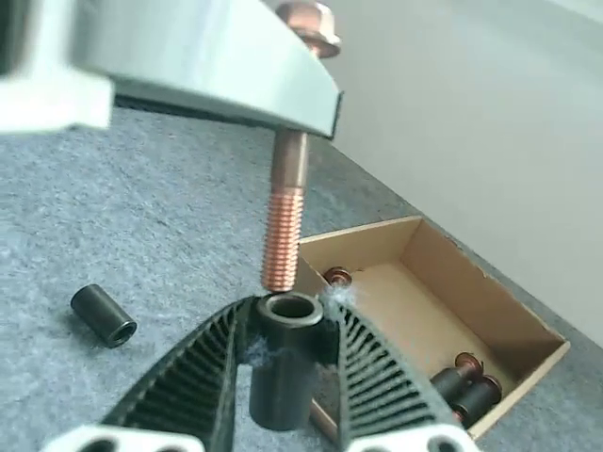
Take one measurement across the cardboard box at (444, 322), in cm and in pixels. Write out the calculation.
Real size ≈ 15.3 cm
Opposite edges: (335, 232), (527, 392)
Size in the image = sqrt((527 - 335)^2 + (392 - 232)^2) = 250 px
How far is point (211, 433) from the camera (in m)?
0.078
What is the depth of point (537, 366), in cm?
28.1
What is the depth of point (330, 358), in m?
0.112
